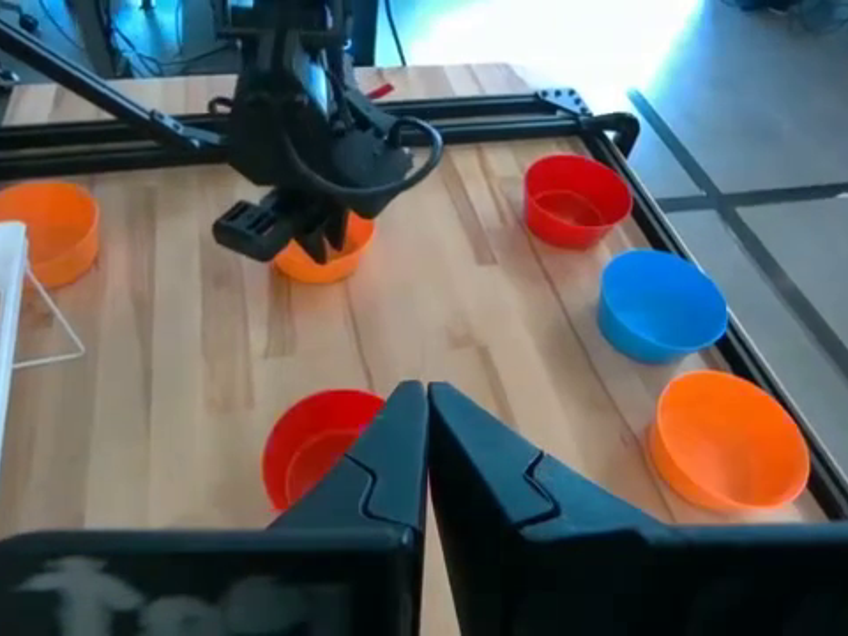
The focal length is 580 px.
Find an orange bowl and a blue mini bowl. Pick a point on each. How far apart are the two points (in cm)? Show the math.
Orange bowl: pixel (730, 458), depth ≈ 49.0 cm
Blue mini bowl: pixel (663, 308), depth ≈ 57.7 cm
Offset across the image ≈ 13.1 cm
Depth offset = 57.7 - 49.0 = 8.7 cm
Distance = √(offset across the image² + depth offset²) = √(13.1² + 8.7²) = 15.7 cm
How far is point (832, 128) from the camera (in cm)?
244.7
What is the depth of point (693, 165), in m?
2.226
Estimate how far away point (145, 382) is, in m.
0.503
